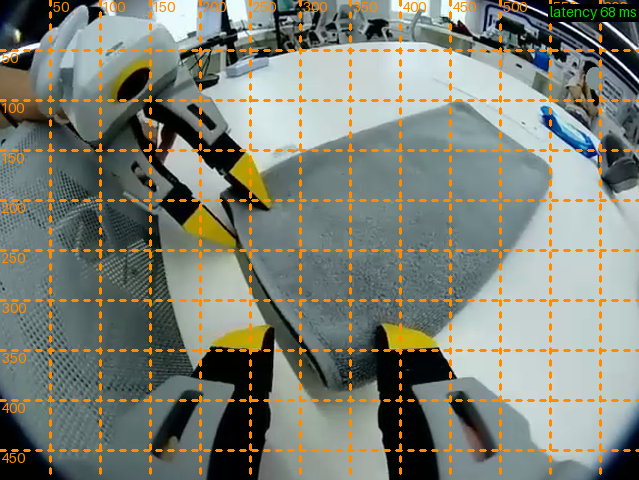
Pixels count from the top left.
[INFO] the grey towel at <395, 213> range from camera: 16.8 cm
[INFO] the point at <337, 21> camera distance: 259.9 cm
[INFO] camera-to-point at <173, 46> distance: 7.6 cm
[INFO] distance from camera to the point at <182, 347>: 13.4 cm
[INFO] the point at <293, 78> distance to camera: 40.2 cm
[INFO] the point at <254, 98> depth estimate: 35.2 cm
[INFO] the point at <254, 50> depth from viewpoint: 47.7 cm
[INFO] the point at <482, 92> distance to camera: 36.6 cm
